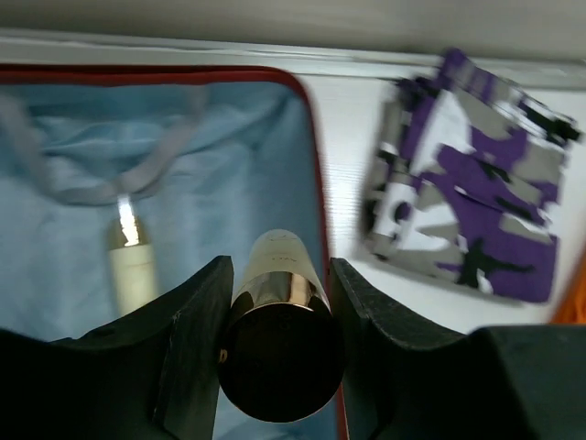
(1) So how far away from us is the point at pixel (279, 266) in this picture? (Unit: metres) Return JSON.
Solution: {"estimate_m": 0.136}
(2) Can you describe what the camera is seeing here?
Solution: Two dark gripper fingers are holding a cylindrical object with a shiny metallic band and a dark round end. Below it is a blue fabric-lined area with red edging, where a cream-handled object with a metal part lies. To the right, a folded purple, grey, white and black camouflage cloth rests on a white surface.
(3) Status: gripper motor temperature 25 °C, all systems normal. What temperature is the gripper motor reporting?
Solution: 25 °C
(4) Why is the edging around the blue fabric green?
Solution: The edging isn't green; it is dark red.
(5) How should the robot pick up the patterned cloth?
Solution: Pinch a folded edge gently and lift it slowly so it stays folded.
